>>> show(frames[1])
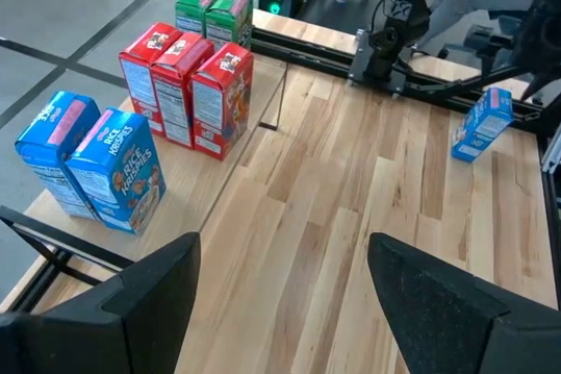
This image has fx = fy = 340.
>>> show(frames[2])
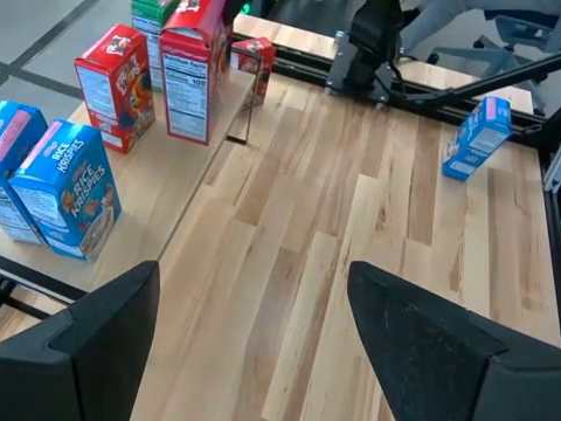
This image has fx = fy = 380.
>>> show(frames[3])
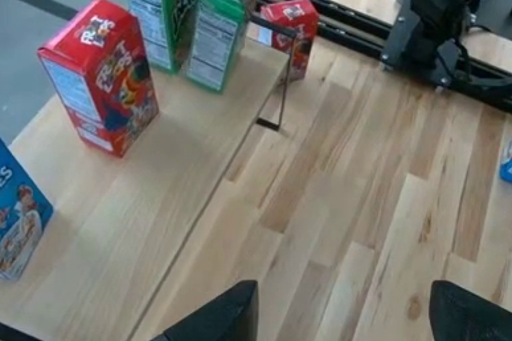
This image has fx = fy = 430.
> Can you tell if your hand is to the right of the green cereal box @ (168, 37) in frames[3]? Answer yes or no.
Yes
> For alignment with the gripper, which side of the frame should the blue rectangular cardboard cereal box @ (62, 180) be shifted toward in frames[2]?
Right
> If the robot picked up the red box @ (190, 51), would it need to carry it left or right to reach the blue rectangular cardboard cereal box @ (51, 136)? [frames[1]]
Left
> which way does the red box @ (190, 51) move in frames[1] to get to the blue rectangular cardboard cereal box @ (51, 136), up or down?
Down
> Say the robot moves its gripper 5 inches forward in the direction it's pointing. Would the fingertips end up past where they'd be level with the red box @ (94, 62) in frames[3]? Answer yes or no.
No
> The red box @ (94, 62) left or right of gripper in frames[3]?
Left
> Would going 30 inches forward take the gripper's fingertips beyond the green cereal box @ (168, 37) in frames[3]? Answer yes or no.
Yes
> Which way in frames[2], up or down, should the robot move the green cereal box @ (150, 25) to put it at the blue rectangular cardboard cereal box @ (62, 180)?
Down
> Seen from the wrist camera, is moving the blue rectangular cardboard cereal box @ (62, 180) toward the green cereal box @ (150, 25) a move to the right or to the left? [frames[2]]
Right
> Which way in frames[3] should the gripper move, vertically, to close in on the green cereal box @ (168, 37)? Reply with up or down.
Up
